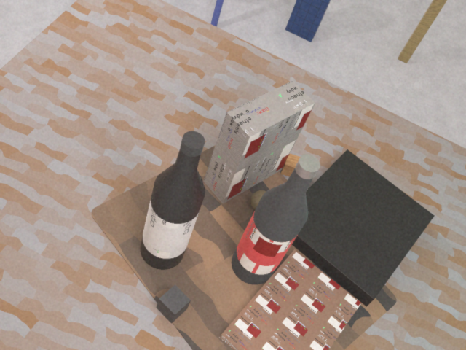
Need the closer of the bottle seen at [174, 206] and the box seen at [256, 140] to the camera.
[1] the box
[2] the bottle
2
Tell me how far into the scene the surface at [386, 261] sits, measured from the camera.
[1] 555 mm
[2] 291 mm
[3] 1057 mm
[4] 2014 mm
3
What's the range from the camera to the cube seen at [172, 303]?
[1] 1630 mm
[2] 912 mm
2
